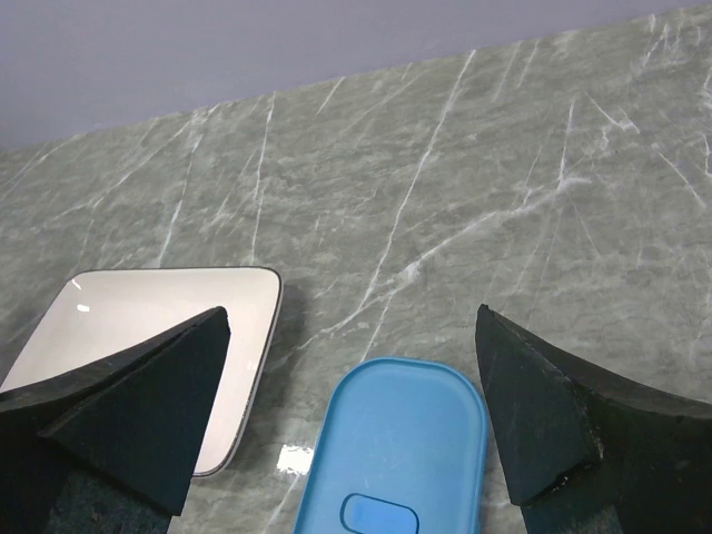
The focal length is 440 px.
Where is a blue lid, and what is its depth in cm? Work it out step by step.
Position in the image: (398, 462)
Endpoints: (317, 446), (485, 446)
Size in pixels = 485 - 317 = 168 px
Actual size ≈ 10.4 cm
Distance from the camera = focal length × actual size / size in pixels = 440 × 10.4 / 168 = 27.2 cm
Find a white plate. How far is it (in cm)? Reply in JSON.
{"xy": [105, 312], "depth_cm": 40.4}
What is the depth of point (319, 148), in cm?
45.3
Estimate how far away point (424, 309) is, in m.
0.31
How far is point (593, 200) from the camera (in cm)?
31.7
